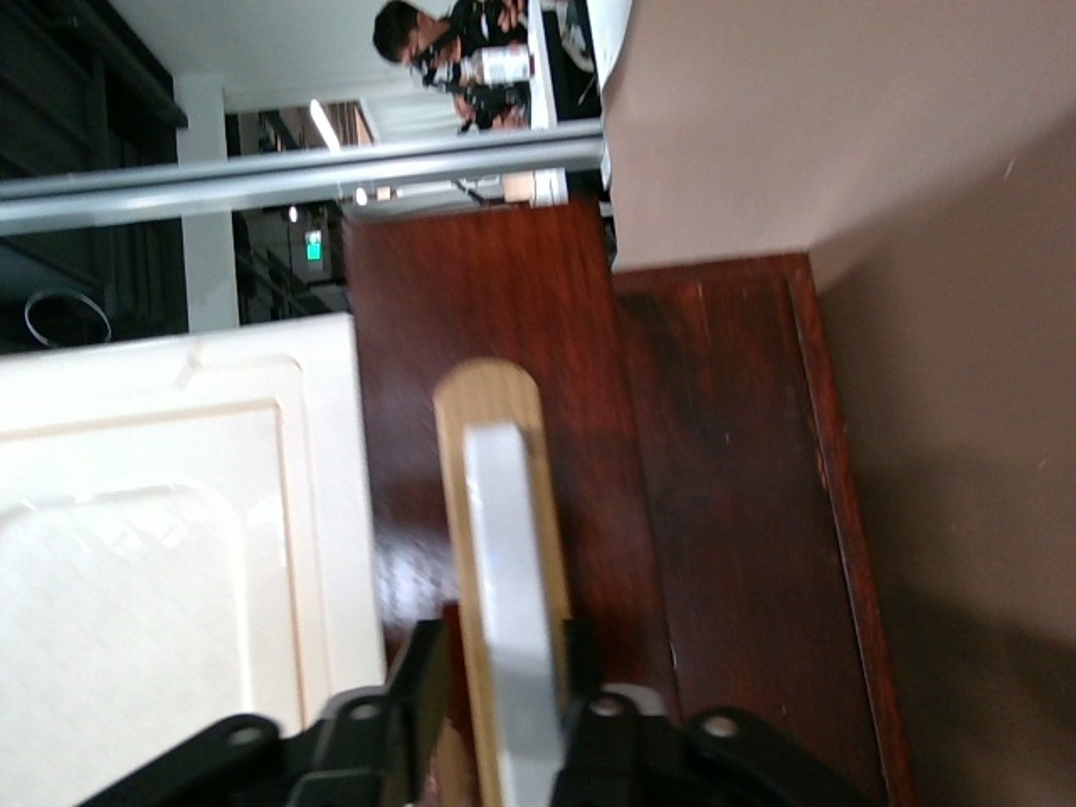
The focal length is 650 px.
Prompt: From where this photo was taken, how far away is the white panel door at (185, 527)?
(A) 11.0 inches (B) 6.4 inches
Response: A

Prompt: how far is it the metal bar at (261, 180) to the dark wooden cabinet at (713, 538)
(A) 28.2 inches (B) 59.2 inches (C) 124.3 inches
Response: A

